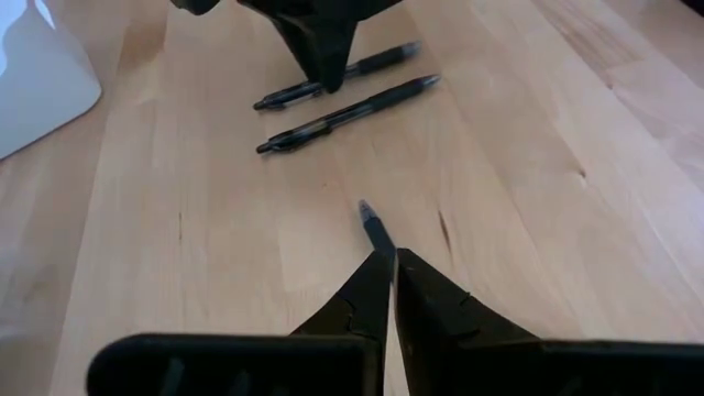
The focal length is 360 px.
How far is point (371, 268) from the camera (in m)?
0.087
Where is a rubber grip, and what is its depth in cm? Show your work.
Pixel: (392, 56)
Edges: (358, 68), (403, 52)
Size in pixels = √((403 − 358)² + (68 − 52)²) = 48 px
Actual size ≈ 3.8 cm
Depth = focal length × actual size / size in pixels = 360 × 3.8 / 48 = 28.5 cm
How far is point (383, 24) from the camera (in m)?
0.309
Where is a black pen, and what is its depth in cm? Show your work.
Pixel: (294, 138)
Edges: (259, 152), (439, 79)
Size in pixels = √((439 − 259)² + (152 − 79)²) = 194 px
Actual size ≈ 14.1 cm
Depth = focal length × actual size / size in pixels = 360 × 14.1 / 194 = 26.2 cm
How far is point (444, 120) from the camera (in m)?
0.245
